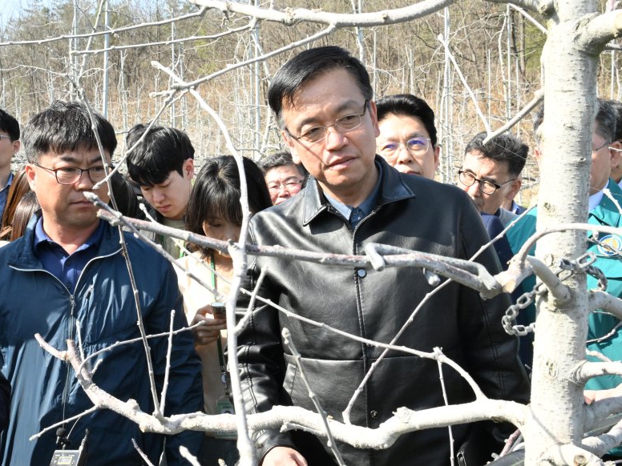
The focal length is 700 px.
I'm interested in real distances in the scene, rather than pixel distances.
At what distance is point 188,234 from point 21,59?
16768 millimetres

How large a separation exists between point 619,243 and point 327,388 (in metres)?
1.22

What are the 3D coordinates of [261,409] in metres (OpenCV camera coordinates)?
(-0.12, 0.42, 1.65)

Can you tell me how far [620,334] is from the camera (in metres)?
2.07

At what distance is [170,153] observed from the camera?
3063 mm

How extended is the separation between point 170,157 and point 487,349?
183 cm

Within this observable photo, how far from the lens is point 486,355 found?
1.70m

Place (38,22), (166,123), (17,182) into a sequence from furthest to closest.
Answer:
(38,22) > (166,123) > (17,182)

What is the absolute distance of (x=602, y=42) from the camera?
2.63 ft

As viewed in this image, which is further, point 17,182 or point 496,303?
point 17,182

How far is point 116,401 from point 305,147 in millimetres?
933

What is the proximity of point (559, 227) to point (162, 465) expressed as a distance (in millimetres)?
1245

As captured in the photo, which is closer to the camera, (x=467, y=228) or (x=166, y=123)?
(x=467, y=228)

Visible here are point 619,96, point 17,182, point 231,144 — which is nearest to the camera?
point 231,144

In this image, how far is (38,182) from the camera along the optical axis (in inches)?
83.8

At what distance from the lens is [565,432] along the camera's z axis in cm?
88

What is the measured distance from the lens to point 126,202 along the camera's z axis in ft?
8.96

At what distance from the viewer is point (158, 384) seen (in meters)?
2.06

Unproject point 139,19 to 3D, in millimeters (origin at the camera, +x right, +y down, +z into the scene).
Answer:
(-3133, -3911, 12745)

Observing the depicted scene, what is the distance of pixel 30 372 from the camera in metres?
1.97

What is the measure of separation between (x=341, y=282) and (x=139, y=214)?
5.06ft

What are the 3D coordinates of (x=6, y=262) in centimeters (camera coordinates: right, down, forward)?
(-91, 9, 207)

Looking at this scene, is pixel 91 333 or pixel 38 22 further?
pixel 38 22
